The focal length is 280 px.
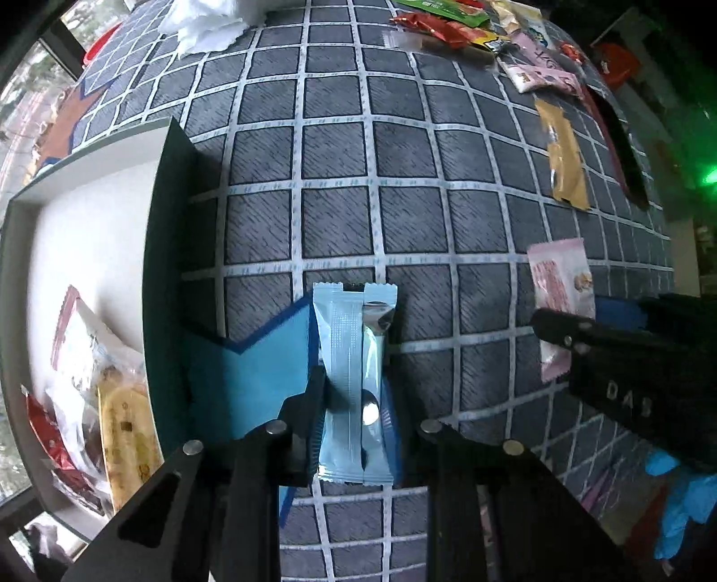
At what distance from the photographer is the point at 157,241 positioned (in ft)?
0.33

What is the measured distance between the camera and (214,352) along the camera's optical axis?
12.4 cm

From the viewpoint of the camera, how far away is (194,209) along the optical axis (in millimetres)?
125

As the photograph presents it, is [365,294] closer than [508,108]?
Yes

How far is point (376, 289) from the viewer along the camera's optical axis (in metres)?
0.12

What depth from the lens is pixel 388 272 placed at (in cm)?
13.4

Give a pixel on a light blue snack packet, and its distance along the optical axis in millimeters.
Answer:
(353,358), 117 millimeters

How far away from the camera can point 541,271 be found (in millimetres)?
140

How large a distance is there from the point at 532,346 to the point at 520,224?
0.07 m

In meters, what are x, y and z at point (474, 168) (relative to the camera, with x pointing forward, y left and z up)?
(0.141, -0.073, 0.082)

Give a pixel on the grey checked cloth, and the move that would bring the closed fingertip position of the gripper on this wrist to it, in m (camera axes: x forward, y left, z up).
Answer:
(340,178), offset (0.002, 0.006, 0.100)

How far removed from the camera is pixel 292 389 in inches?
5.04

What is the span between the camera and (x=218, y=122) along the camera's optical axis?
126mm

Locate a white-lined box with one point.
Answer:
(85, 250)

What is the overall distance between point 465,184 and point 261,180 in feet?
0.37

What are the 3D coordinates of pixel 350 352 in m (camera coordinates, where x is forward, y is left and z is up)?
(0.117, 0.001, -0.021)

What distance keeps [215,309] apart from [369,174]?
10.5 centimetres

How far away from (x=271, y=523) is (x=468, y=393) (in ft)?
0.40
